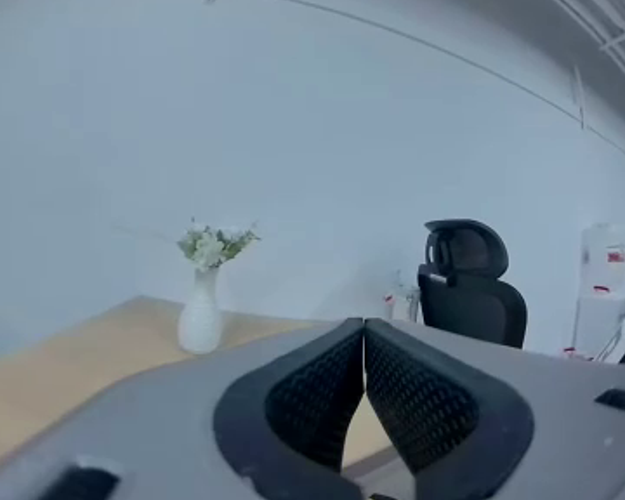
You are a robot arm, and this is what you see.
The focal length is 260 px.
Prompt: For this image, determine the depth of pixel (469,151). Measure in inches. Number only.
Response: 42.3

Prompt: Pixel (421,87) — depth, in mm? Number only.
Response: 1021

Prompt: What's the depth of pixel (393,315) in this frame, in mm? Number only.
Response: 895

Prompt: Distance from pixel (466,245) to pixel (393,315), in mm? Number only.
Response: 358

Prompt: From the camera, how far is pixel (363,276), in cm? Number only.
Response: 103.6

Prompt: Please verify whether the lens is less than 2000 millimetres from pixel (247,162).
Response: yep

